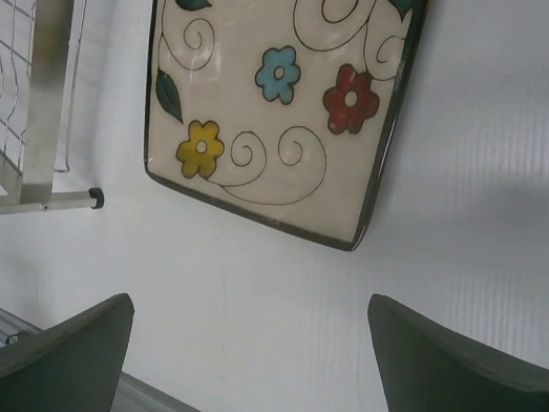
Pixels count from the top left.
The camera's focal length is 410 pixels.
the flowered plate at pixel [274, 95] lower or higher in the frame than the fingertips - higher
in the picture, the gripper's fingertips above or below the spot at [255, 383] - above
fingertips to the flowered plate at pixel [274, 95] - 0.173 meters
